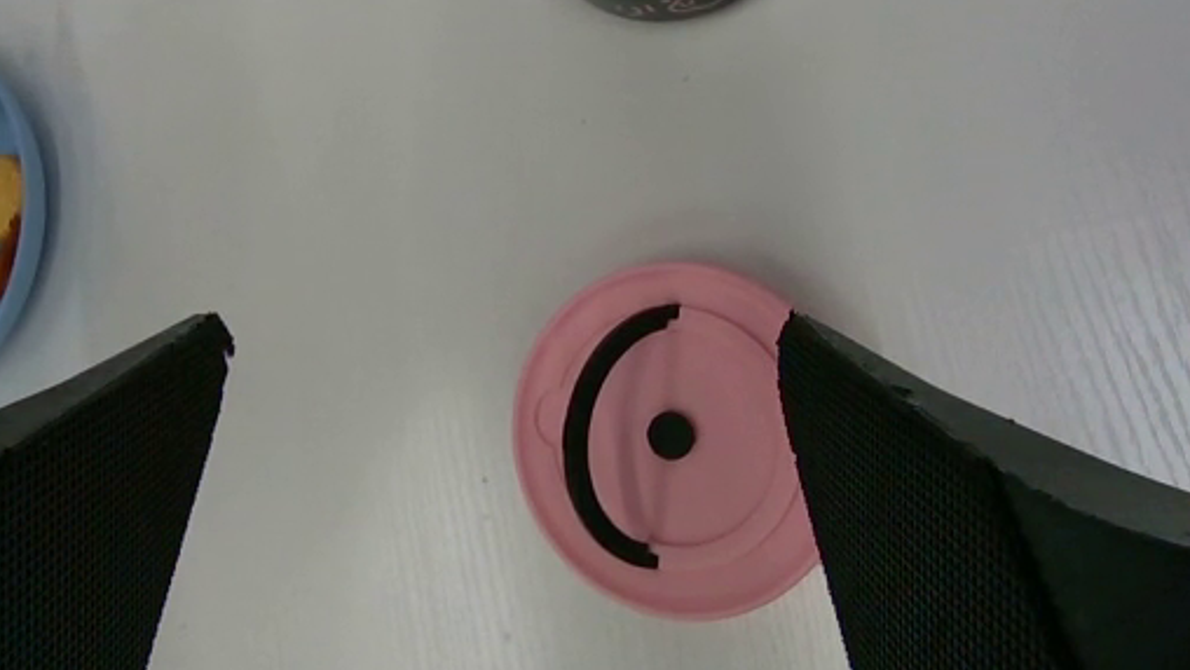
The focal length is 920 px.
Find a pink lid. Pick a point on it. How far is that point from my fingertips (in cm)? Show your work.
Where the fingertips would meet: pixel (494, 325), depth: about 14.9 cm
Pink lid: pixel (650, 436), depth: about 32.3 cm
Ahead = object depth - fingertip depth = 32.3 - 14.9 = 17.4 cm
Right of the fingertips: about 5.0 cm
Down from the fingertips: about 6.3 cm
Total distance = sqrt(ahead^2 + right^2 + down^2) = sqrt(17.4^2 + 5.0^2 + 6.3^2) = 19.2 cm
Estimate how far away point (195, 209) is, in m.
0.454
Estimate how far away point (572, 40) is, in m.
0.377
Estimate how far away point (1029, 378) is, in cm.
29.0
